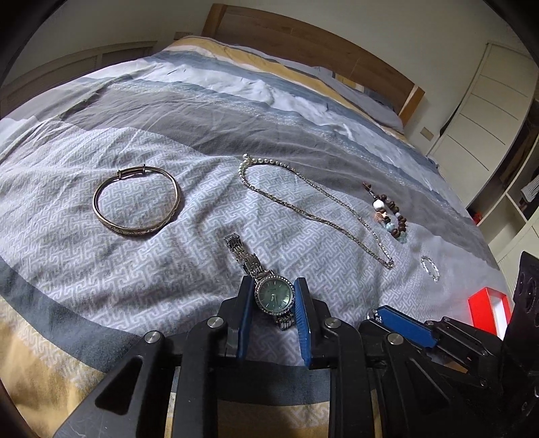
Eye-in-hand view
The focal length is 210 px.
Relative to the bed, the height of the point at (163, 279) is 0.0 inches.
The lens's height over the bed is 4.2 inches.
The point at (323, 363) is 1.4 inches above the bed.
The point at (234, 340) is 1.0 inches above the bed.
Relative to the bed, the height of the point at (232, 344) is 1.0 inches.
